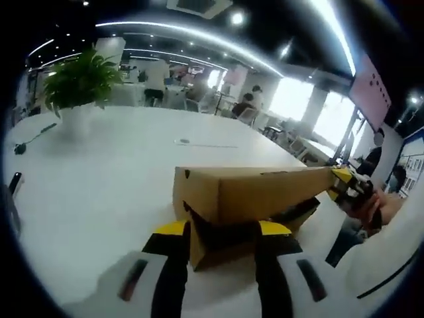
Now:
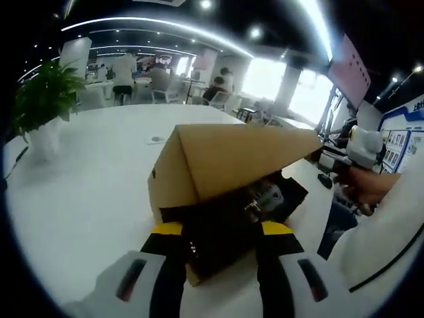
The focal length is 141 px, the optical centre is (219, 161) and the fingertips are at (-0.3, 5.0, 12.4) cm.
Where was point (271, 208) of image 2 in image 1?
[280, 212]
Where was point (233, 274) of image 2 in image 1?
[236, 268]
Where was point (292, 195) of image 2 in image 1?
[304, 204]
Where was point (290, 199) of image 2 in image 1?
[301, 207]
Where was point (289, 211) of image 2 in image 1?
[300, 218]
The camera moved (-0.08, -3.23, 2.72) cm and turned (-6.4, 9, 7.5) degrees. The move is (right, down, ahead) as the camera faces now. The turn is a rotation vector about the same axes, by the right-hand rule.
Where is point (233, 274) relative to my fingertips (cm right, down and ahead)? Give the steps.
Same point in image 1: (236, 268)
Lens distortion: too large to triangulate
Depth ≈ 17.8 cm
Right of the camera ≈ 2.4 cm
Down from the camera ≈ 19.0 cm
Offset = (right, down, depth) - fingertips = (2.4, 19.0, 17.8) - (-0.3, 5.0, 12.4) = (2.7, 14.0, 5.4) cm
Between the fingers? no
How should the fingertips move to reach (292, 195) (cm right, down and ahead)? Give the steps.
Same point in image 1: (304, 204)
Lens distortion: too large to triangulate
Depth ≈ 28.9 cm
Right of the camera ≈ 17.1 cm
Down from the camera ≈ 7.8 cm
Offset = (right, down, depth) - fingertips = (17.1, 7.8, 28.9) - (-0.3, 5.0, 12.4) = (17.4, 2.8, 16.5) cm
Between the fingers? no
